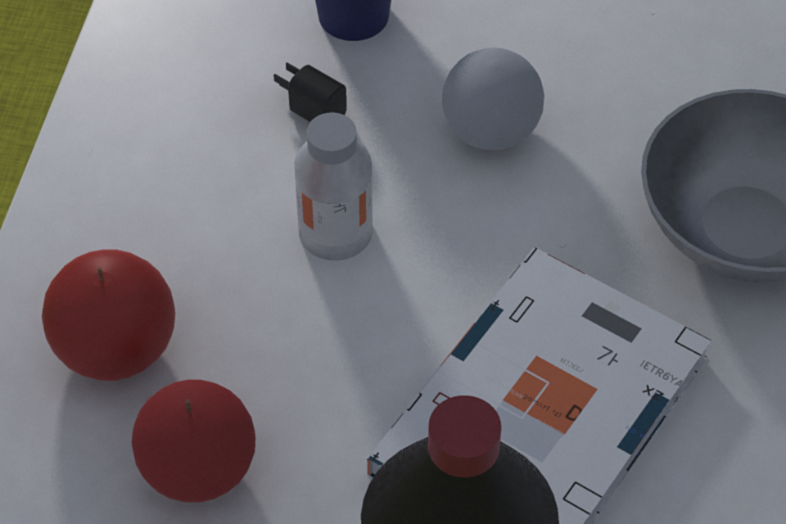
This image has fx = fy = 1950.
Kindly provide the distance between the plug @ column 313, row 92 and the bottle @ column 333, row 189.
Answer: 11.8 cm
Please tell me the depth of the plug @ column 313, row 92 as seen from the camera.
Answer: 127.7 cm
How far back from the lens is the point at column 756, row 238?
Answer: 124.2 cm
how far away is the bottle @ column 333, row 189 from the camera in this shot
Answer: 118.1 cm
Measure the ball @ column 493, row 98 to the book @ column 563, row 380, straight line.
Answer: 19.5 cm
The point at column 756, row 238 from the point at column 138, row 319, distance?
Answer: 39.6 cm
Give me the depth of the ball @ column 493, row 98.
Answer: 124.0 cm
distance camera the point at column 334, row 90
Answer: 127.7 cm
